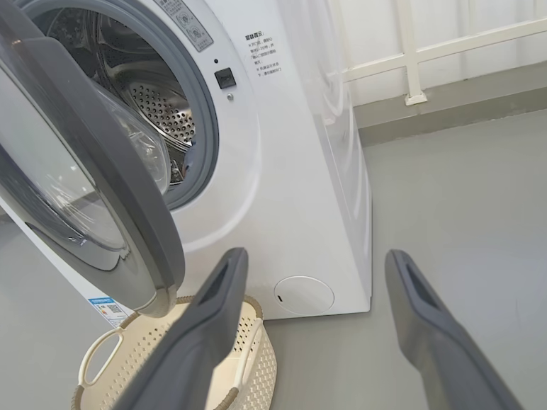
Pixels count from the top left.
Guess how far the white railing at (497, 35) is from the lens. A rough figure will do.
98 cm
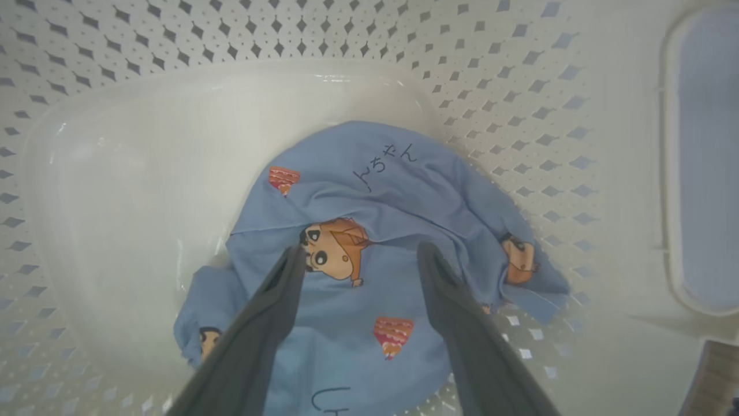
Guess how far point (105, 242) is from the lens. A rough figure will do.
15 cm
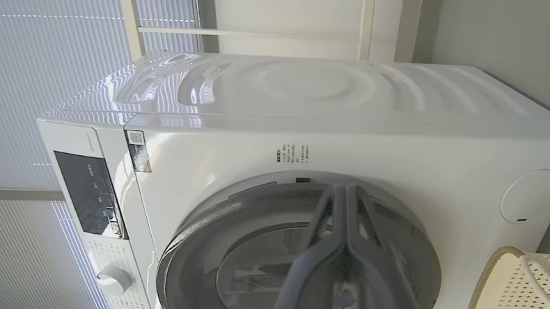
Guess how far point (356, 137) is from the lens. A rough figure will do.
45 cm
